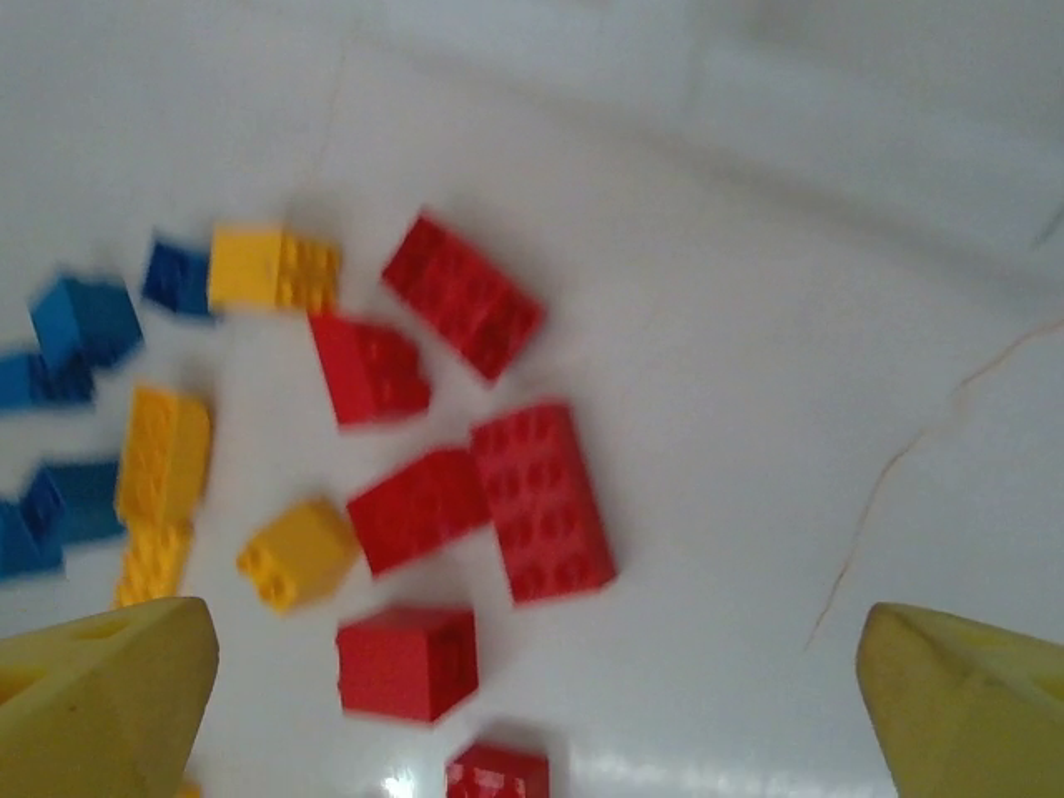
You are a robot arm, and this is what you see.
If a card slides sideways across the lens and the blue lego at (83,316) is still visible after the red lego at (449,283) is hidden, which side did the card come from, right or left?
Right

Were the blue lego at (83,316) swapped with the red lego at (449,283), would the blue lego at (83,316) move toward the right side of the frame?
Yes

